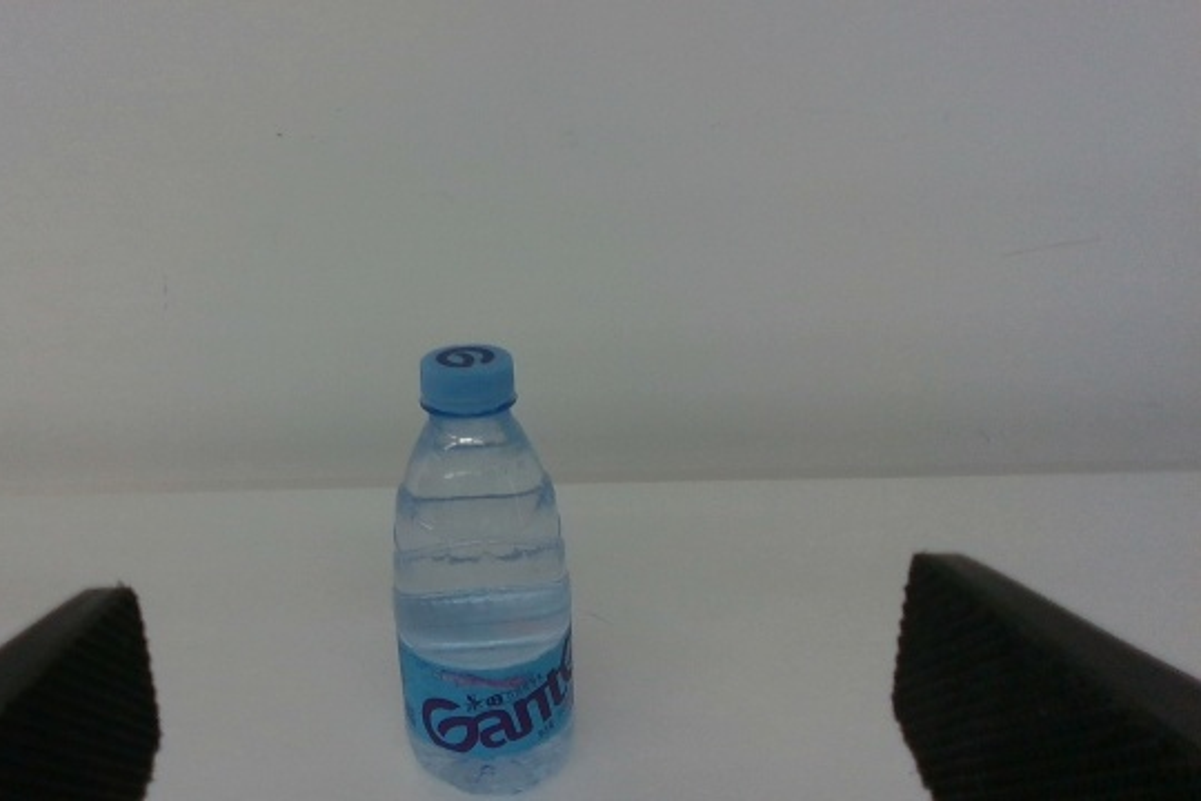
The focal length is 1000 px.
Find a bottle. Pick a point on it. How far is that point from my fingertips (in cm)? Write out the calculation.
Where the fingertips would meet: at (544, 666), depth ≈ 11.9 cm
Bottle: at (481, 570), depth ≈ 33.4 cm
Ahead = object depth - fingertip depth = 33.4 - 11.9 = 21.5 cm
Right of the fingertips ≈ -0.9 cm
Down from the fingertips ≈ 2.6 cm
Total distance = √(ahead² + right² + down²) = √(21.5² + (-0.9)² + 2.6²) = 21.7 cm
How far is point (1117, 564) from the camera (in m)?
0.503
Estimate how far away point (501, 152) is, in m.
0.584
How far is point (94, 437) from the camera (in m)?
0.666
